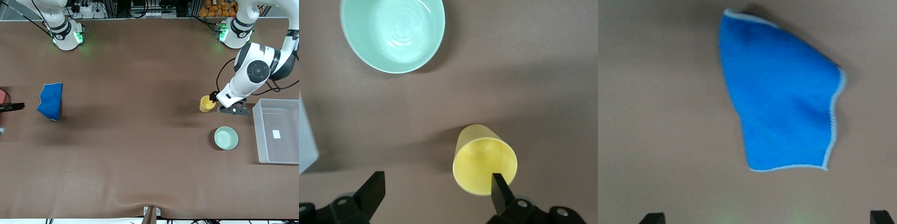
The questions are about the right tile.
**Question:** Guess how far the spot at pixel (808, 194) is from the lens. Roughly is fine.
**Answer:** 0.51m.

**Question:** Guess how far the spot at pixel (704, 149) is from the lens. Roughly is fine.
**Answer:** 0.48m.

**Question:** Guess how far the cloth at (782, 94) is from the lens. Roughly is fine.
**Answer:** 0.38m.

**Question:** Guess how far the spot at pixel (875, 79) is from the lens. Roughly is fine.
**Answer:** 0.36m.

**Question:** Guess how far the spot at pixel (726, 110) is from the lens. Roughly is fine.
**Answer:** 0.43m.

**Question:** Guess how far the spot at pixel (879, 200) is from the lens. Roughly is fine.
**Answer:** 0.50m.

